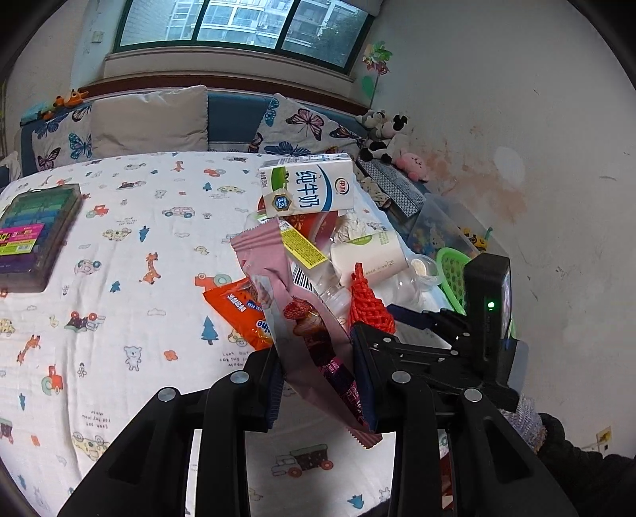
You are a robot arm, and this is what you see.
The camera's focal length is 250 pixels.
Operator: Between point [381, 119] and point [254, 69], what's the distance in cm? Roughly is fine. Digits only.
Robot: 102
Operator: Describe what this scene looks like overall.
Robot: A bed with a white sheet printed with cars, animals and trees fills most of the view, with a pile of packets and other small items on it. Pillows and a window are at the back, and soft toys and storage containers sit by the worn wall on the right. Black gripper parts reach in from the bottom.
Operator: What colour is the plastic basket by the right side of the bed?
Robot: Bright green
Operator: What is the direct line distance between the pink snack wrapper at [294, 310] and the patterned bed sheet at [119, 238] in cm? Roughly is fine. Digits only.
Robot: 32
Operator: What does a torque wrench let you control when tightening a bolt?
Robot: It lets you control how much turning force is applied to the bolt.
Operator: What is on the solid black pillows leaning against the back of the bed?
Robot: The pillows there aren't black; they are light-coloured, and some have butterflies printed on them.
Operator: Quick one: the patterned bed sheet at [119, 238] nearer the lens than the pink snack wrapper at [294, 310]?
Robot: no
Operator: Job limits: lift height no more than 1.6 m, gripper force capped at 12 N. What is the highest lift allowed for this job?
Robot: 1.6 m
